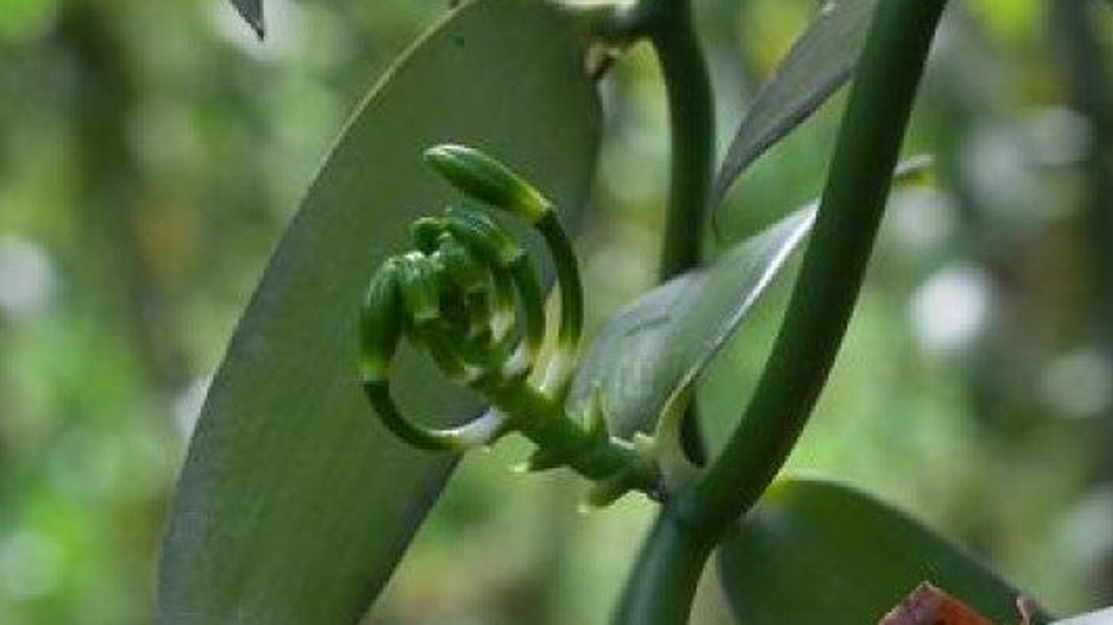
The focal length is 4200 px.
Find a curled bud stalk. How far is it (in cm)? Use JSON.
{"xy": [494, 331], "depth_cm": 63.4}
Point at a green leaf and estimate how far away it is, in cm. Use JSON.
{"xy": [302, 394], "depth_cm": 70.2}
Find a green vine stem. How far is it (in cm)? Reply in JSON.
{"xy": [839, 199], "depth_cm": 60.5}
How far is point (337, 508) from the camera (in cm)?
69.6
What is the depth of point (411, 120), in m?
0.732
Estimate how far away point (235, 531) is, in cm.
69.1
